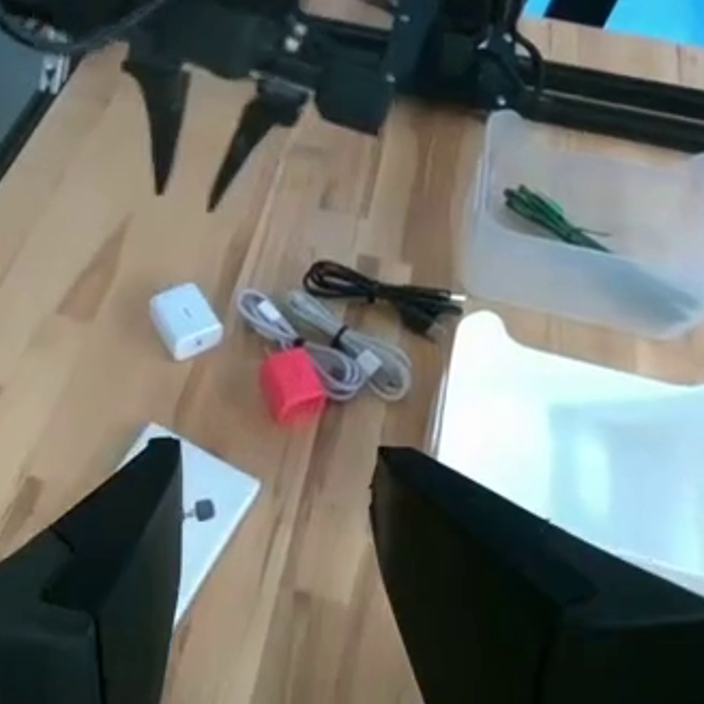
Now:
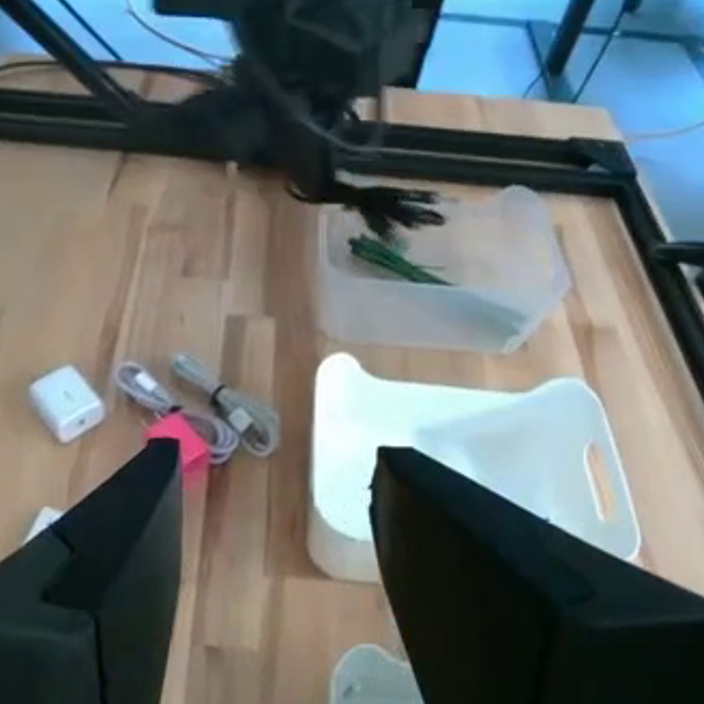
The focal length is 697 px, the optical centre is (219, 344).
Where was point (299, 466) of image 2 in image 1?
[418, 424]
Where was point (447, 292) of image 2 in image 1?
[608, 262]
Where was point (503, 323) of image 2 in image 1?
[668, 304]
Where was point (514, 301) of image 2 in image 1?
[685, 282]
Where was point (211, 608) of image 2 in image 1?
[305, 553]
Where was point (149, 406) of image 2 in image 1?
[269, 336]
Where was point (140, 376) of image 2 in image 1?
[263, 305]
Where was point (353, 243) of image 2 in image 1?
[509, 194]
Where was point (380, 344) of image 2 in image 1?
[523, 308]
